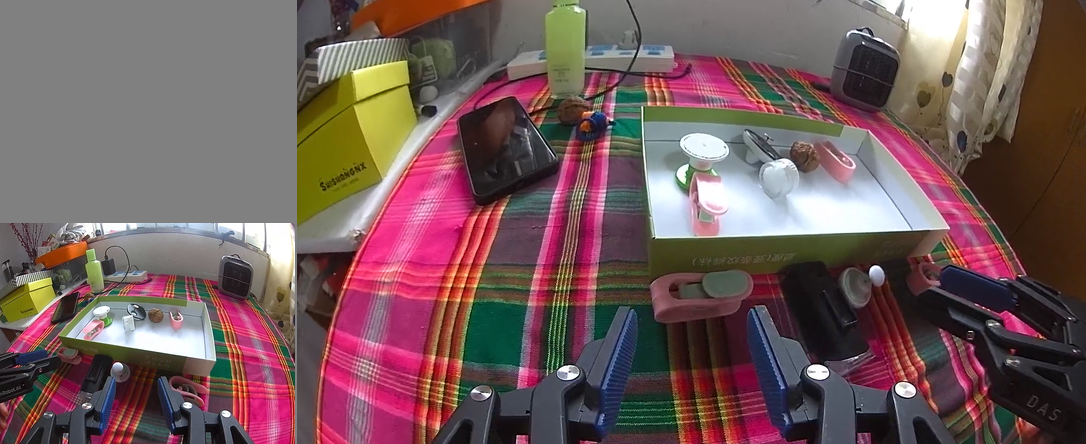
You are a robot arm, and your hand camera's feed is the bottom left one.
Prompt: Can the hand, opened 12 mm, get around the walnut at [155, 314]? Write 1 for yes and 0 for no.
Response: 0

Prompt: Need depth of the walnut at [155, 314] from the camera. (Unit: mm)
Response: 233 mm

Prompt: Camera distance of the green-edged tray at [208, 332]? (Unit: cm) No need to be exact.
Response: 18 cm

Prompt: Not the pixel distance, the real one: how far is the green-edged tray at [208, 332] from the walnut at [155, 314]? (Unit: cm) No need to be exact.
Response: 10 cm

